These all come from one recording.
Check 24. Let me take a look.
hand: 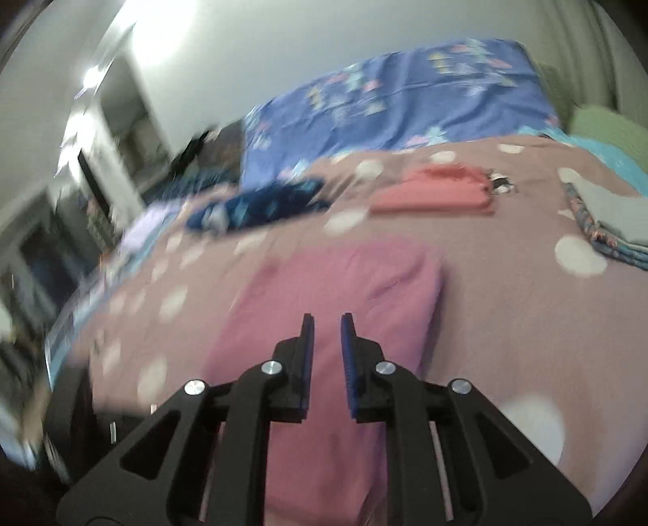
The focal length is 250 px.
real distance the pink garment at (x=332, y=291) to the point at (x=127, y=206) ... 349 cm
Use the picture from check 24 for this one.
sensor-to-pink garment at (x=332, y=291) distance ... 25 cm
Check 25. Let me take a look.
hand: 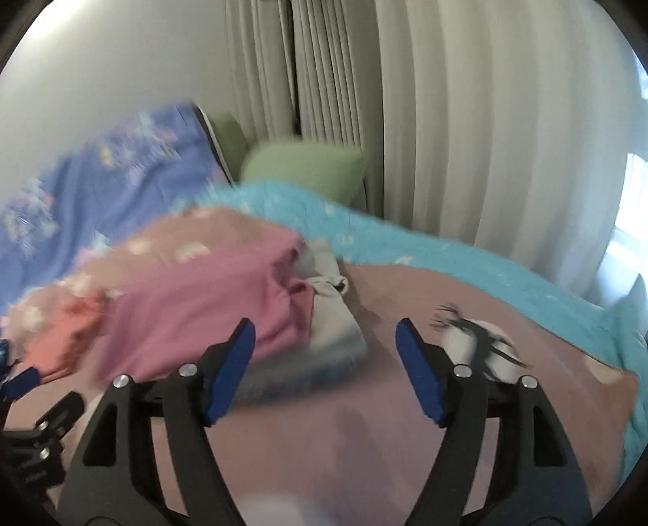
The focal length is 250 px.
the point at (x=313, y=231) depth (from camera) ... 46 cm
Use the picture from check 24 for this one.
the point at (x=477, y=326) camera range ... 16 cm
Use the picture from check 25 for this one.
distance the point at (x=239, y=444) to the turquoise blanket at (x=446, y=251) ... 32 cm
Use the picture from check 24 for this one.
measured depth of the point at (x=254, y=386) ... 7 cm
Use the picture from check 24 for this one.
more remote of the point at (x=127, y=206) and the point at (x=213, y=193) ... The point at (x=127, y=206)
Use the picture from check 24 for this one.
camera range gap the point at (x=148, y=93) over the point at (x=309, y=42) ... 44 cm
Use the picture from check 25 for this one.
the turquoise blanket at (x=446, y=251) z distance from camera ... 32 cm
